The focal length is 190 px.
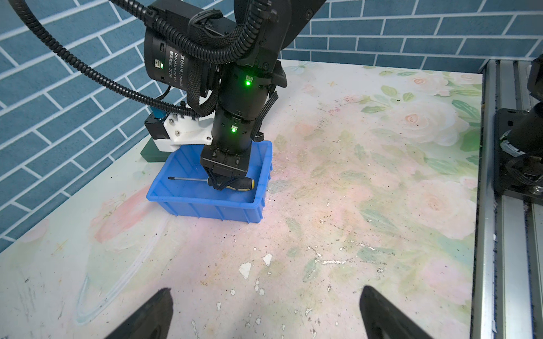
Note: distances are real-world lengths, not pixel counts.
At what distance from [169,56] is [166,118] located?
0.278 ft

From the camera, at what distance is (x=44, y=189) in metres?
0.42

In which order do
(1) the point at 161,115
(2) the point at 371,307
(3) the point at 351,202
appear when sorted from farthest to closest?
(3) the point at 351,202 → (1) the point at 161,115 → (2) the point at 371,307

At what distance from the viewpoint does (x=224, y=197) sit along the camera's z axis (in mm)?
358

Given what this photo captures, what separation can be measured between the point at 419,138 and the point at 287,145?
25.5 cm

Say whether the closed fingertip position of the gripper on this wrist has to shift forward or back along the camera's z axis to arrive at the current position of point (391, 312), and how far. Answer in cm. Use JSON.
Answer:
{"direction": "back", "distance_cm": 2.1}

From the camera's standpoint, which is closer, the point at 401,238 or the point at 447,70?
the point at 401,238

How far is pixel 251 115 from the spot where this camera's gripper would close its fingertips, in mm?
177

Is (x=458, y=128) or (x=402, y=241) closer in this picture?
(x=402, y=241)

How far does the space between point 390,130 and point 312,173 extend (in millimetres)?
191

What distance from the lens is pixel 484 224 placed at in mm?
255

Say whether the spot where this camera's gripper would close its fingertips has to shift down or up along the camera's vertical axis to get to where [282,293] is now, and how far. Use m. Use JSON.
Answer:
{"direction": "down", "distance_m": 0.091}

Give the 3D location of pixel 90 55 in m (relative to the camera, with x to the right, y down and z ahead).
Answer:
(-0.391, -0.255, 0.421)

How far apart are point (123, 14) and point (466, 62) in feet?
2.84

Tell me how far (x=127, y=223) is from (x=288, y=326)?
337mm

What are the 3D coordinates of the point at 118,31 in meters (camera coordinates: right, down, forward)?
(-0.350, -0.325, 0.448)

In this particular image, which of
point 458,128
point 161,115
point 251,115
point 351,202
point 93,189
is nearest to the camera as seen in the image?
point 251,115

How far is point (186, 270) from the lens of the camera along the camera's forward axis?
0.29 meters

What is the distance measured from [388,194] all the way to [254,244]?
229mm

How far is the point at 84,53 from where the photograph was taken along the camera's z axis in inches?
16.23

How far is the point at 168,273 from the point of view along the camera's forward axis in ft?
0.97

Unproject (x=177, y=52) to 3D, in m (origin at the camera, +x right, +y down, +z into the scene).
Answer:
(-0.083, -0.110, 0.178)

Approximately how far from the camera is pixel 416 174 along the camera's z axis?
0.32m

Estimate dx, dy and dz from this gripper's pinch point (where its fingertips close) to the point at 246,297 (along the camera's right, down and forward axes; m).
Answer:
(-0.026, 0.099, 0.161)

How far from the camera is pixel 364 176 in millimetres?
335

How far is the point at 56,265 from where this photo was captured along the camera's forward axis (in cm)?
34.0
